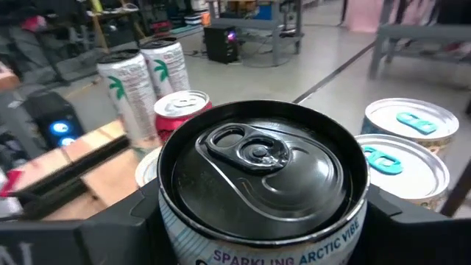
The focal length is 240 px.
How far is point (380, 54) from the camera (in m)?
2.37
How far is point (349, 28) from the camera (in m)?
4.02
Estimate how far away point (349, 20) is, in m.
3.94
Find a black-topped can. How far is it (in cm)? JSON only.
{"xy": [262, 170], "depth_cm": 7.0}
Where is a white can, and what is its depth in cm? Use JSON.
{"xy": [121, 66], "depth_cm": 27.8}
